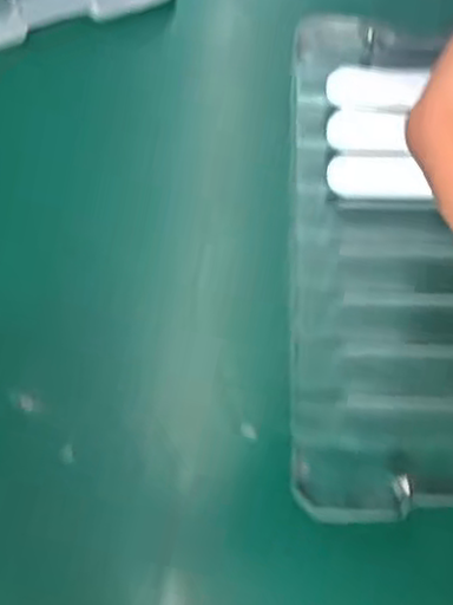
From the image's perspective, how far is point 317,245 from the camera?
8.23 inches

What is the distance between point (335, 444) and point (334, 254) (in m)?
0.04

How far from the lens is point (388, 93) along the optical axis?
0.21 meters

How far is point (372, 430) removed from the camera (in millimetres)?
196

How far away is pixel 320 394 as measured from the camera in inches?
7.80

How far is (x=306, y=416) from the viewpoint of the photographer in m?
0.20

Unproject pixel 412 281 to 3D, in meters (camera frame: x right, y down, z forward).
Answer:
(0.044, -0.005, 0.202)

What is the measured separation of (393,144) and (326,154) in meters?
0.02

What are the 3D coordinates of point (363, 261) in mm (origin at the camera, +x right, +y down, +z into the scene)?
(33, -10, 203)

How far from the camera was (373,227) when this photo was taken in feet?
0.67

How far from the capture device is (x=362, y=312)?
200 mm

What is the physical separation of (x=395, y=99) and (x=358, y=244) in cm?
4.0

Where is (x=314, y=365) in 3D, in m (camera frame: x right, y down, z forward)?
(0.020, 0.014, 0.199)

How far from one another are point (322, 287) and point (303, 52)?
69mm

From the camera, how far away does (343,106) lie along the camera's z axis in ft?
0.70

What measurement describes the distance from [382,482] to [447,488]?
0.01 metres

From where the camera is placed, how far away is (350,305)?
201mm

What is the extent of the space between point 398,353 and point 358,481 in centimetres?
3.0

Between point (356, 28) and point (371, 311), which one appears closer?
point (371, 311)

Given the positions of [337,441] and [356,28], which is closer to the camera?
[337,441]
